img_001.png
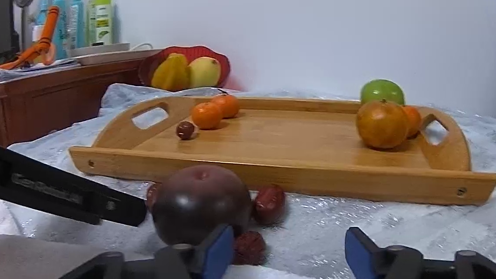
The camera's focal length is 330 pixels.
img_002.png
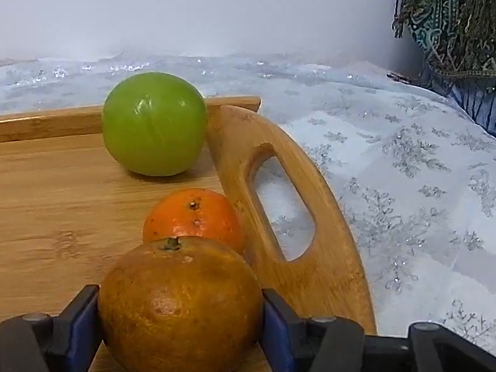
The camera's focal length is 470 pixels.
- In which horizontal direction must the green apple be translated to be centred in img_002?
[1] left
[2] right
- 2
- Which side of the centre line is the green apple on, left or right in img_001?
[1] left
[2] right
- 2
